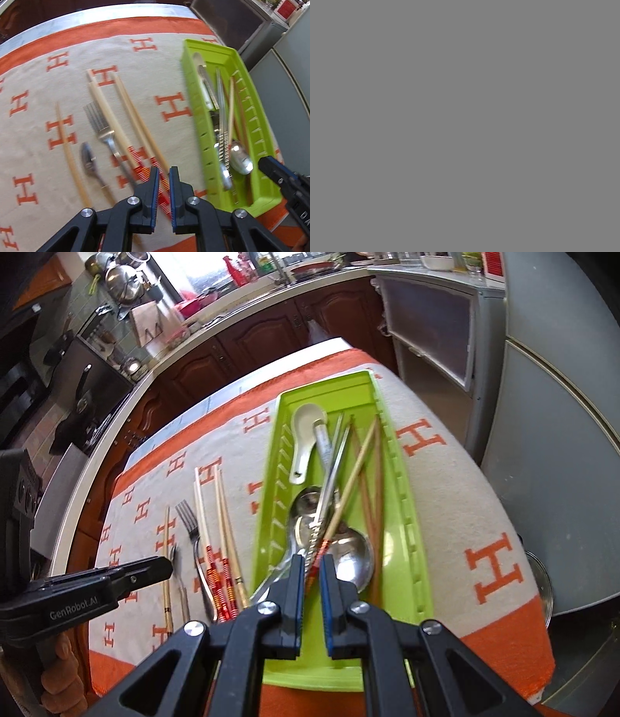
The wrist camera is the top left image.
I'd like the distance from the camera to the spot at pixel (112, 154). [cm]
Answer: 19.3
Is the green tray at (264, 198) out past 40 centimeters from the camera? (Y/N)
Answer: N
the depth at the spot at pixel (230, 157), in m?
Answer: 0.197
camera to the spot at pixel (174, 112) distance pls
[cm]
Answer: 22.8
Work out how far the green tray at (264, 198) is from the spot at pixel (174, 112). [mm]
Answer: 210
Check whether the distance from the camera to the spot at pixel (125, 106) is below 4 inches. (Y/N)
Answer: N
